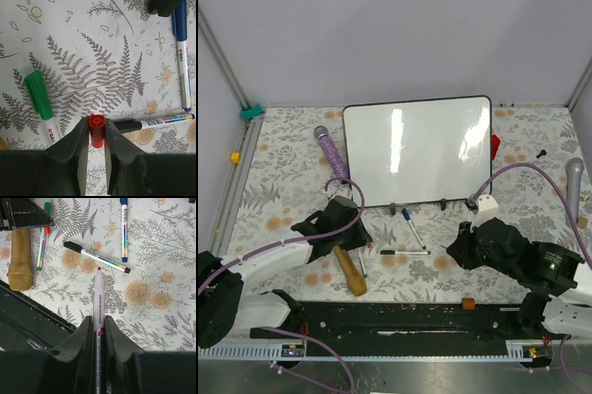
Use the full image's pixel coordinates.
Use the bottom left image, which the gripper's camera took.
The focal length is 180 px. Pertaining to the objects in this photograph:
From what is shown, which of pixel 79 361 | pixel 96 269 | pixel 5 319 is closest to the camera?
pixel 79 361

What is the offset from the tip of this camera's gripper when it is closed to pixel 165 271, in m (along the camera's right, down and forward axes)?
(0.111, -0.061, 0.140)

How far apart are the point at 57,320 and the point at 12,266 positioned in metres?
0.138

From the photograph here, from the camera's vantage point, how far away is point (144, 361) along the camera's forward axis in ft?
0.106

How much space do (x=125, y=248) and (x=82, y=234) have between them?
96 mm

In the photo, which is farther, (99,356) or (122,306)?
(122,306)

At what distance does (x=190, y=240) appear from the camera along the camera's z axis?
10.91 inches

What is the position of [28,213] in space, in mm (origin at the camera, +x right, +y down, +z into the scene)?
(-115, -136, 291)

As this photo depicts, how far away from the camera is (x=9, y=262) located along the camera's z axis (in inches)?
16.12

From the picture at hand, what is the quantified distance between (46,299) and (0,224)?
0.164 m

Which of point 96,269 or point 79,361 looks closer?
point 79,361

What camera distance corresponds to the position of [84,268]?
34.1 centimetres

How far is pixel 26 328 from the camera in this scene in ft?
1.262

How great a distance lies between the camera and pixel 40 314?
0.373 m

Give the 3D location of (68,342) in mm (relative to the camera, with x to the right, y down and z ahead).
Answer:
(-15, 23, 89)

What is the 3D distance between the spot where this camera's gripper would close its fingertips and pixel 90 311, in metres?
0.187

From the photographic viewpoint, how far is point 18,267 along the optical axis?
1.141 ft

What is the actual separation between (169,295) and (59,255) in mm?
225

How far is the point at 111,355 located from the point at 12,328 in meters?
0.381

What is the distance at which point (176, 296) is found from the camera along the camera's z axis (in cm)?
28.2

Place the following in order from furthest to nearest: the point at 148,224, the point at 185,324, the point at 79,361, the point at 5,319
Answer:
1. the point at 5,319
2. the point at 148,224
3. the point at 185,324
4. the point at 79,361

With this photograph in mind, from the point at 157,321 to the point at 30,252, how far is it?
0.298 meters

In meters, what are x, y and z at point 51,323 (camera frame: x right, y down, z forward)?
(-0.094, 0.056, 0.362)

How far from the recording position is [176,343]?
0.280 metres

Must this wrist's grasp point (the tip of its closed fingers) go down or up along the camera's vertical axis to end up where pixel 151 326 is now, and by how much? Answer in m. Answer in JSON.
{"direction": "down", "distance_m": 0.031}

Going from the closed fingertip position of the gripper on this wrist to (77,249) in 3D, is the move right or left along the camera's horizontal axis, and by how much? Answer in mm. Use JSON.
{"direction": "left", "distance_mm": 39}
